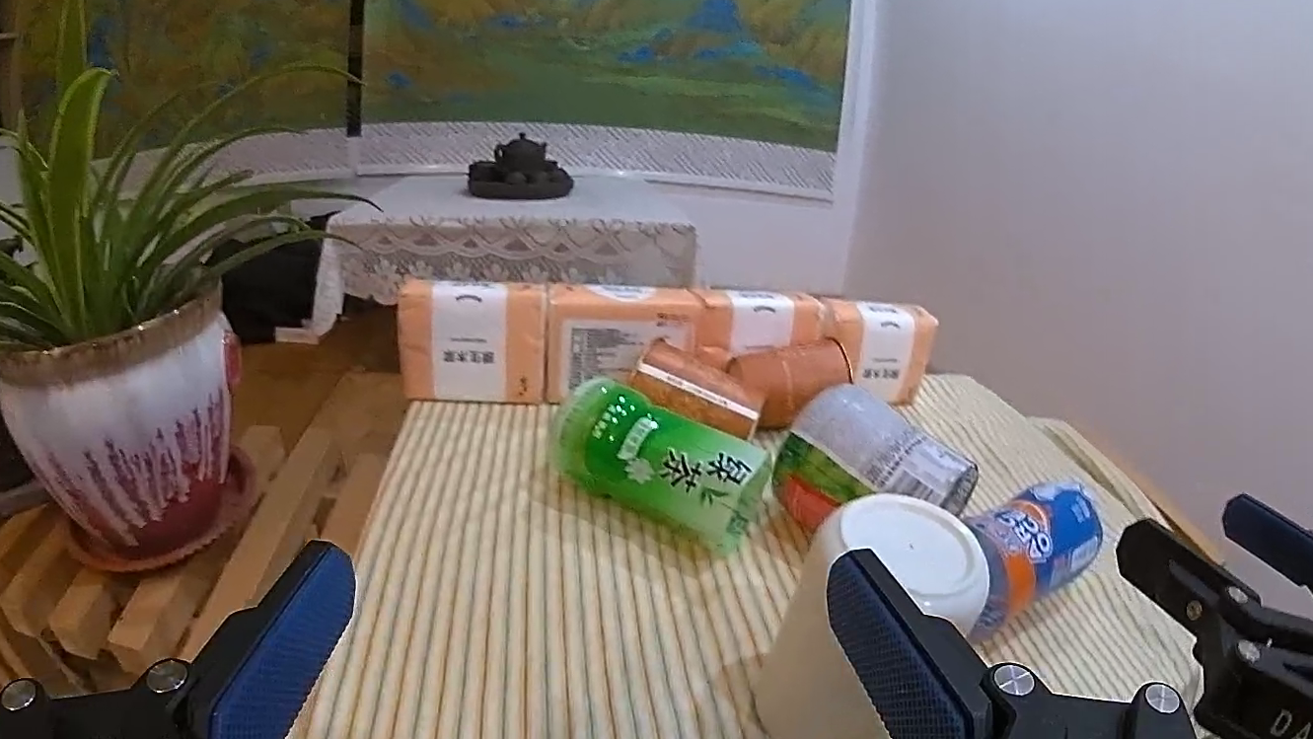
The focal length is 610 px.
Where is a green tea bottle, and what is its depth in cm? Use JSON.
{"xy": [668, 467], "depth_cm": 31.3}
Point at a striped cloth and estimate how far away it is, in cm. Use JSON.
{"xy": [531, 707], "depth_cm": 22.4}
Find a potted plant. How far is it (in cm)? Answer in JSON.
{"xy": [142, 262], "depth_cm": 26.7}
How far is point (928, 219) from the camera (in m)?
1.423
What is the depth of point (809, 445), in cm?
31.0
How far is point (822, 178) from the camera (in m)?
1.775
